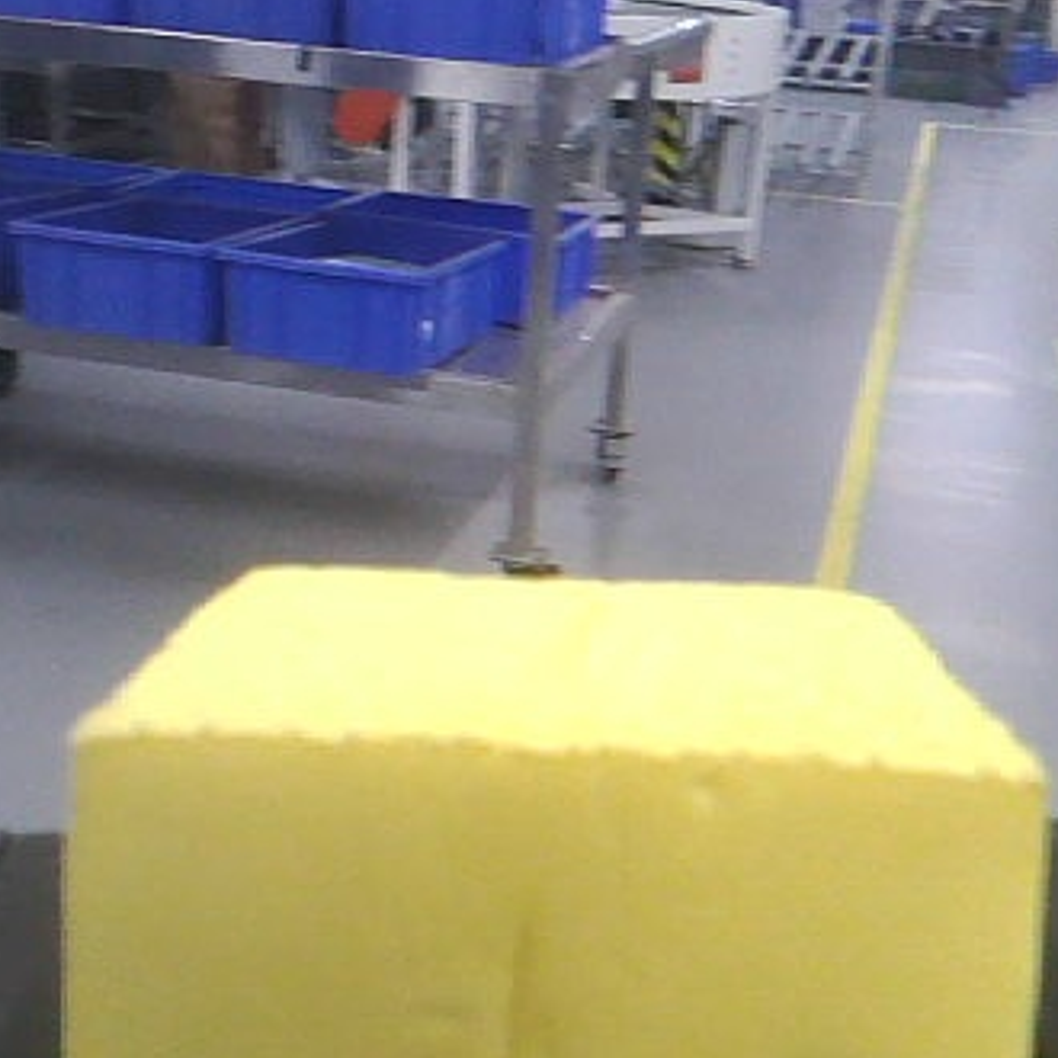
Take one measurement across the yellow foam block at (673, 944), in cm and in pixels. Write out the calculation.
Real span ~ 4.9 cm
Endpoints: (65, 944), (1040, 944)
Span in the image = 1040 - 65 = 975 px
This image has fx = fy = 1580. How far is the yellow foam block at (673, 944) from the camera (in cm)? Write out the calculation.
Distance from the camera = focal length * real span / span in the image = 1580 * 4.9 / 975 = 7.9 cm
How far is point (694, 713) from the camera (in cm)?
8.0
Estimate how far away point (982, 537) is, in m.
2.804
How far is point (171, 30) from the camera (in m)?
2.351
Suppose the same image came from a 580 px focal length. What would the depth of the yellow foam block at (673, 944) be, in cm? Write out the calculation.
Distance from the camera = focal length * real span / span in the image = 580 * 4.9 / 975 = 2.9 cm
